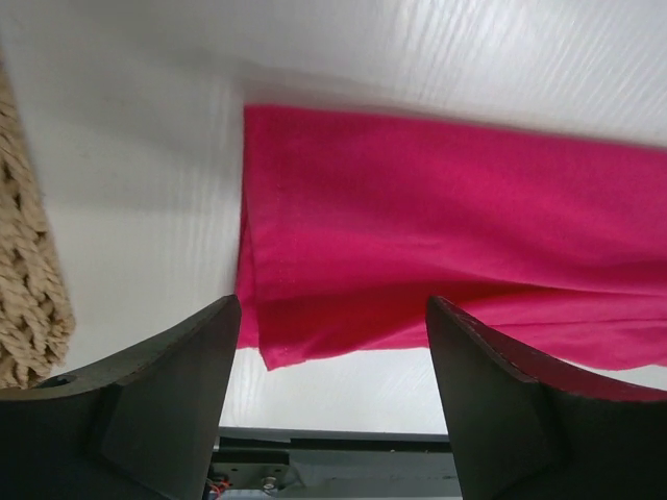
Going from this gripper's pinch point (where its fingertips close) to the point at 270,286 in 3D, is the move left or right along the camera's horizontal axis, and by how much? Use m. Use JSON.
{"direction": "left", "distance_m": 0.030}

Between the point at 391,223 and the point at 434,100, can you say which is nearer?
the point at 434,100

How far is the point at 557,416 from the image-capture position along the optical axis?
0.062m

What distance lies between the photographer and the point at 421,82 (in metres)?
0.145

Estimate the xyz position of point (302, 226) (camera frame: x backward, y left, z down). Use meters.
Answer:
(-0.171, 0.014, -0.013)

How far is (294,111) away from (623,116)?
0.129 m

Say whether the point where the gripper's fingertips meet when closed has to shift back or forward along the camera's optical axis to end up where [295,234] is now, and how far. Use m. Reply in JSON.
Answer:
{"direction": "forward", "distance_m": 0.026}

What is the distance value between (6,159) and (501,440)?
0.174 m

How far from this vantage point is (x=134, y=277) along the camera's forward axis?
0.667 ft

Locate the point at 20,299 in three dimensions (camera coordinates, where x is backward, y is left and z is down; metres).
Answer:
(-0.164, 0.128, 0.017)

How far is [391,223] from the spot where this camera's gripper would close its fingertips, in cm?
4.5

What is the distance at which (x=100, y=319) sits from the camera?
22.4 cm

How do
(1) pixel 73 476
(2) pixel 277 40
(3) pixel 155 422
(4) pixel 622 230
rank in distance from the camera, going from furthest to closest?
(4) pixel 622 230 → (2) pixel 277 40 → (3) pixel 155 422 → (1) pixel 73 476

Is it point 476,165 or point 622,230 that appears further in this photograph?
point 622,230

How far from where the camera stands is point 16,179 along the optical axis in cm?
14.6

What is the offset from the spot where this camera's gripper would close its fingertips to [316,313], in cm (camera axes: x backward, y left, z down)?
(-5.6, 0.8, 1.1)

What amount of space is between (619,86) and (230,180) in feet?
0.505

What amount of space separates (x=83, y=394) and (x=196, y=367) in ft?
0.142

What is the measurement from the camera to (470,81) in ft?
0.479

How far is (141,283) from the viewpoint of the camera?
0.207 m

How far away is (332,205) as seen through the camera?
16.3 cm

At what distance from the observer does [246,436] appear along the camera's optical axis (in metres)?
0.346

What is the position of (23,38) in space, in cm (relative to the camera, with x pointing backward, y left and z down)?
(-12.6, 9.8, -6.8)

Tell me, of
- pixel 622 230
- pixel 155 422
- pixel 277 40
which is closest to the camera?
pixel 155 422

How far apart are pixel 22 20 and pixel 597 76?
19.2cm

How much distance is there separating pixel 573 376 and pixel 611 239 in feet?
0.469

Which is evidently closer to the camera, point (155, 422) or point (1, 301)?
point (155, 422)
